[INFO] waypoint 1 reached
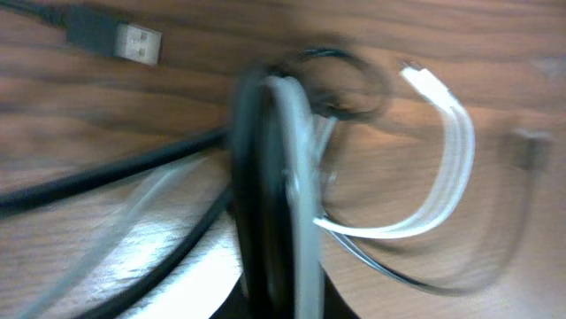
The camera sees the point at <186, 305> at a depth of 5.3 inches.
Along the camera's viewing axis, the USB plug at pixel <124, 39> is 4.5 inches out.
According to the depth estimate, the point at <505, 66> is 7.2 inches from the camera.
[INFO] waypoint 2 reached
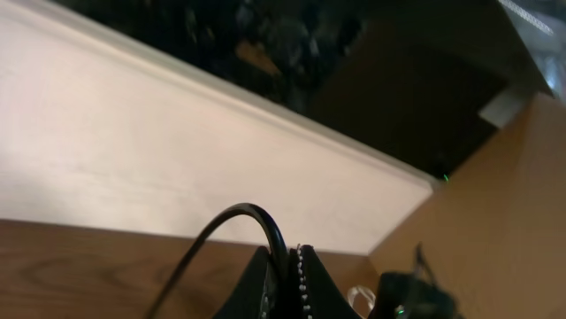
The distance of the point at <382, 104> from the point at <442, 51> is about 8.9 inches.
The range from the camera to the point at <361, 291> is 36.2 inches.
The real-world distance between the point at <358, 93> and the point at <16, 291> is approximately 36.0 inches.
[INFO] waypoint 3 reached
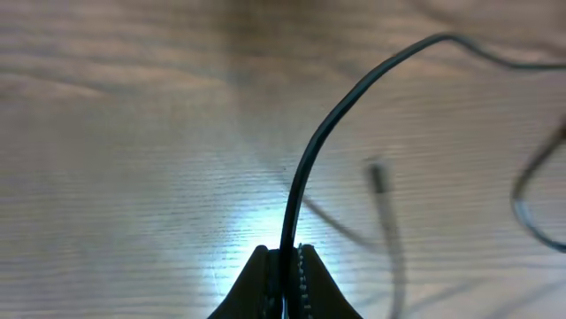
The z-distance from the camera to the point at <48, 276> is 8.7 inches.
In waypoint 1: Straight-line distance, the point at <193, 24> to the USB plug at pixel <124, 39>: 1.1 inches.
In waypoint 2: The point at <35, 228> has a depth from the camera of 20.1 inches.
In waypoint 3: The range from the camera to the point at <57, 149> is 8.1 inches.
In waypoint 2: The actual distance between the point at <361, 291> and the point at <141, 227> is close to 27.2 inches.
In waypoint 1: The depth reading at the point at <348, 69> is 5.8 inches.
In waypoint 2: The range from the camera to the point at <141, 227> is 24.3 inches.
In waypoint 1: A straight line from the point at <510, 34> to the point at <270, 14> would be 6.2 inches long.
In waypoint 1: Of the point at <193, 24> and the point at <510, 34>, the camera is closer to the point at <193, 24>.
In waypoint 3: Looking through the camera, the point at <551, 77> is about 9.0 inches away.
